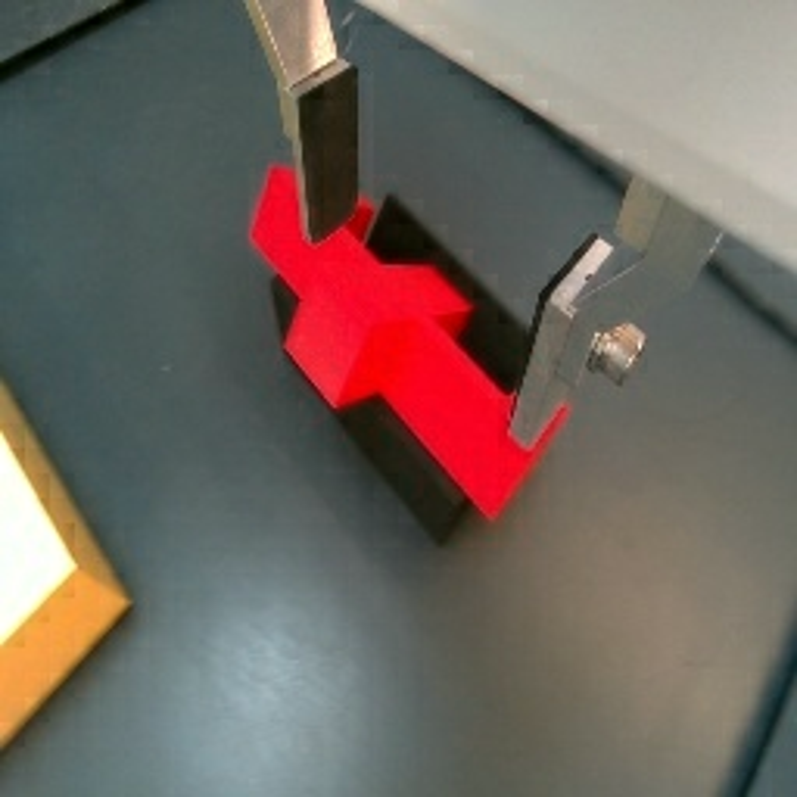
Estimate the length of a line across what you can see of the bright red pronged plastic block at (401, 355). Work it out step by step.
Real span: about 15.6 cm
Endpoints: (256, 217), (525, 473)
Span in the image = sqrt((525 - 256)^2 + (473 - 217)^2) = 371 px
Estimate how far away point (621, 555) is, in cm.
24.6
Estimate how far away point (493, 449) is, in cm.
19.2
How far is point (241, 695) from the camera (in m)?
0.21
